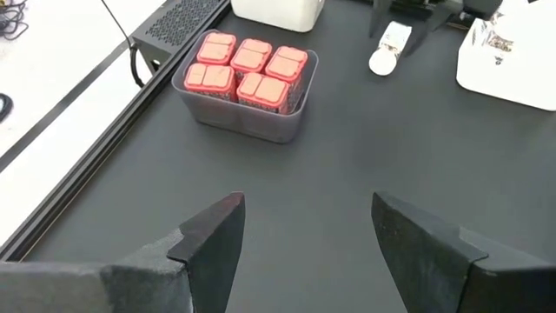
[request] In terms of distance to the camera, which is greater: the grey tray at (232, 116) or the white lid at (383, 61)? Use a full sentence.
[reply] Ranking the grey tray at (232, 116) and the white lid at (383, 61) by depth, the farther comes out as the white lid.
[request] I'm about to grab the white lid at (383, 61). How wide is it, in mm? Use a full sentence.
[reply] The true width of the white lid at (383, 61) is 50 mm.
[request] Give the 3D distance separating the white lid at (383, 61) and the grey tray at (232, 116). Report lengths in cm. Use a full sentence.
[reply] The actual distance between the white lid at (383, 61) and the grey tray at (232, 116) is close to 29.9 cm.
